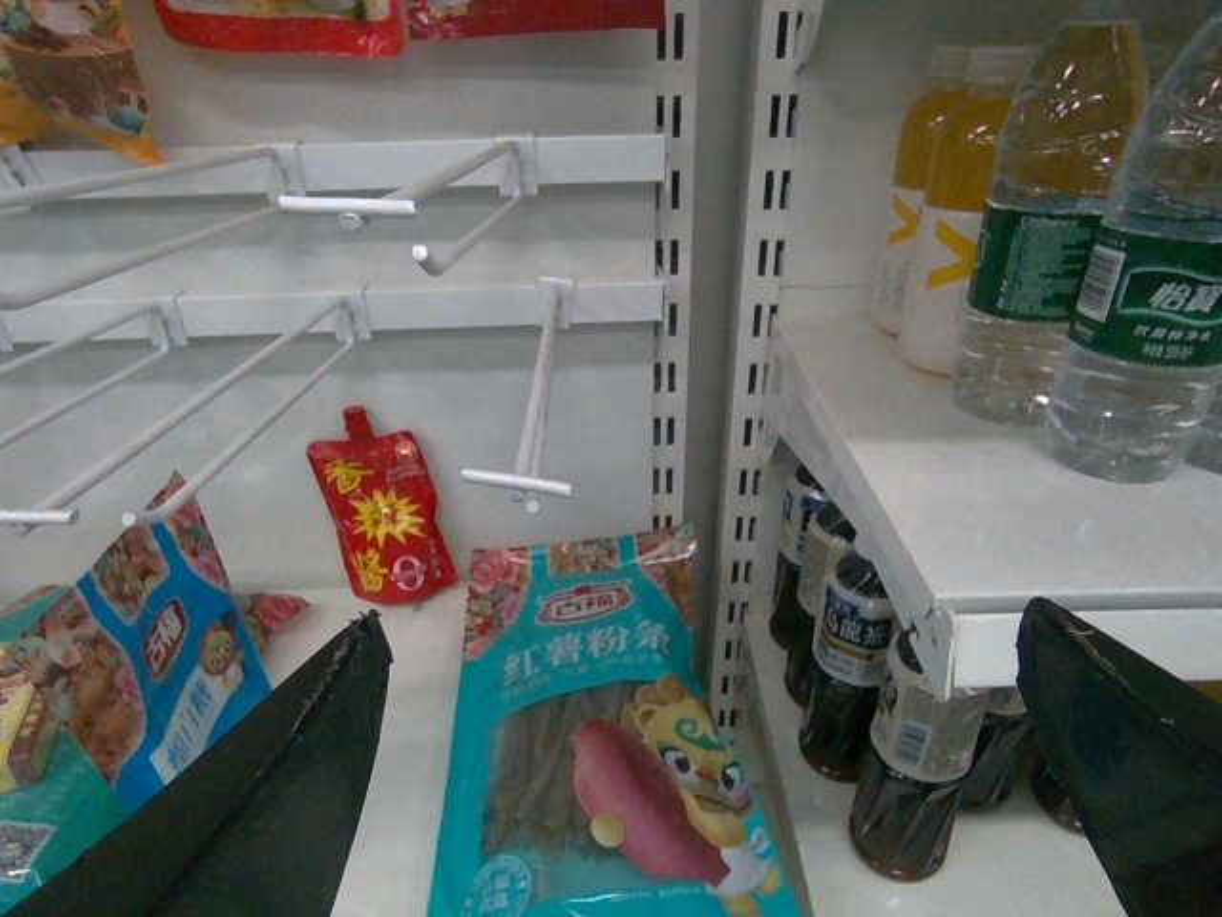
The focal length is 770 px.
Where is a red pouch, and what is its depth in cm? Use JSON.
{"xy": [375, 482], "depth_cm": 62.6}
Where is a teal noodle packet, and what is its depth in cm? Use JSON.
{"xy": [600, 797], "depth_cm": 44.4}
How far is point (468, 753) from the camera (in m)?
0.508
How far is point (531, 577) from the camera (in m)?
0.661
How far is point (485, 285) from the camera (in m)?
0.551
